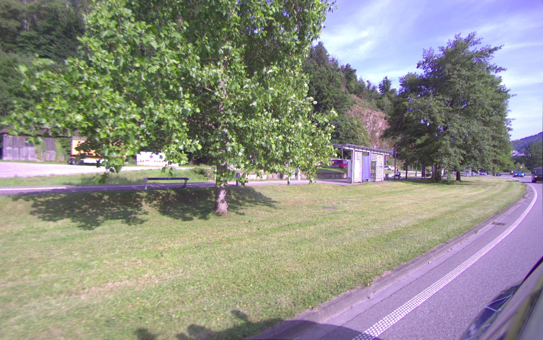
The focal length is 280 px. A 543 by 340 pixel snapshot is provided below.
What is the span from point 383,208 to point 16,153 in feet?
158

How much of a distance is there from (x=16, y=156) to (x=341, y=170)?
47.0 metres

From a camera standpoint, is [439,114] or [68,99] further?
[439,114]

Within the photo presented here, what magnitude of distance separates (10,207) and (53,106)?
4.75 metres

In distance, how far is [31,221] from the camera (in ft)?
23.1

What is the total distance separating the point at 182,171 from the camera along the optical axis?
26424 millimetres

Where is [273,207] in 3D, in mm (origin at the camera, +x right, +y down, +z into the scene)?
(216, 1501, 10790)

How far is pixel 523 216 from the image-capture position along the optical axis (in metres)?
9.03

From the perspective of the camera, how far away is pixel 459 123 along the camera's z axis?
80.3 ft

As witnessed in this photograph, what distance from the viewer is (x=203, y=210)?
8.91 m

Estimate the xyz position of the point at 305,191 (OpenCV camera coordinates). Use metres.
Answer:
(2.19, 1.39, 16.29)

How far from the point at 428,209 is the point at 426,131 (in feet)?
84.2

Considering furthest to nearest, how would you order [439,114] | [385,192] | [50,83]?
[439,114], [385,192], [50,83]

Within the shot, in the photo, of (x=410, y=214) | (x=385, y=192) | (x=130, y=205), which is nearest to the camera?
(x=410, y=214)

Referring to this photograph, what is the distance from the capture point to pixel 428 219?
26.0ft

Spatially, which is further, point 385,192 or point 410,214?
point 385,192

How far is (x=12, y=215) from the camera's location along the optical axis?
7.25 meters

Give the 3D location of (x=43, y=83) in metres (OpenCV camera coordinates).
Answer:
(-4.52, -1.61, 5.64)

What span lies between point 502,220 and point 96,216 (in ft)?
38.8

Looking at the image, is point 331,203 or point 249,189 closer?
point 331,203

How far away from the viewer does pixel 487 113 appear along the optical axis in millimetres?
29166

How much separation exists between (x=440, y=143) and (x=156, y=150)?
49.0 meters

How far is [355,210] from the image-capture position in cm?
1009
